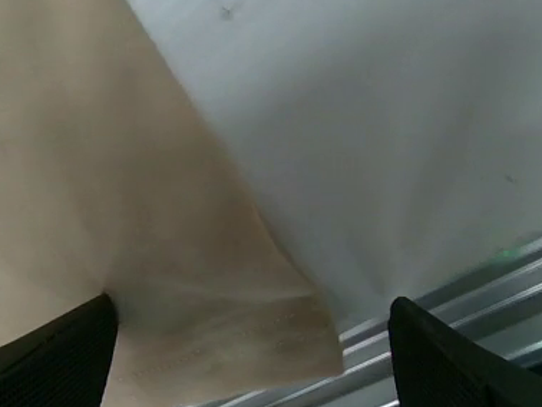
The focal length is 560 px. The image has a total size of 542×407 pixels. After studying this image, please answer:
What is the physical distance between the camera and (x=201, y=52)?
10.4 cm

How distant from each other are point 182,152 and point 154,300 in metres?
0.04

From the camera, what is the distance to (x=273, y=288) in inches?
5.59

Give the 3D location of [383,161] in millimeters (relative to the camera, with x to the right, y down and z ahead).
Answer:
(24, -9, 120)

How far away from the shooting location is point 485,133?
4.58 inches

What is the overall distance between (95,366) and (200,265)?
0.03 m

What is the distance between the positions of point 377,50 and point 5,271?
100 millimetres

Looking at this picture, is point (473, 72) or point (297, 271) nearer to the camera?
point (473, 72)

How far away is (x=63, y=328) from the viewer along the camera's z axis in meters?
0.12

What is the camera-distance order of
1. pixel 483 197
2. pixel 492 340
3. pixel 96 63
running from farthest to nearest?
1. pixel 492 340
2. pixel 483 197
3. pixel 96 63

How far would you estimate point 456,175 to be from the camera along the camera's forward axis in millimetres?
123

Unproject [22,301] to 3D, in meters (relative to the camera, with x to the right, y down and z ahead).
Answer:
(-0.063, 0.025, 0.141)

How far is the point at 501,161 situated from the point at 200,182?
0.212 feet

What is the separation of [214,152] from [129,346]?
2.68 inches

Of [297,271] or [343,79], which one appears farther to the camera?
[297,271]

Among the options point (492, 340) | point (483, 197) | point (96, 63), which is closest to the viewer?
point (96, 63)

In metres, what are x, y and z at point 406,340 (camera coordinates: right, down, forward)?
(0.032, 0.032, 0.129)

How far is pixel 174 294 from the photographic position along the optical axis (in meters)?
0.14

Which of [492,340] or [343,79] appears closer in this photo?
[343,79]

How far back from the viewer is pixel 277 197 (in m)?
0.12

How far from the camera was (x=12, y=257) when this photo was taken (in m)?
0.13

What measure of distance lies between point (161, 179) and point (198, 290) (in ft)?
0.11

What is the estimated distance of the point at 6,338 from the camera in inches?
5.91
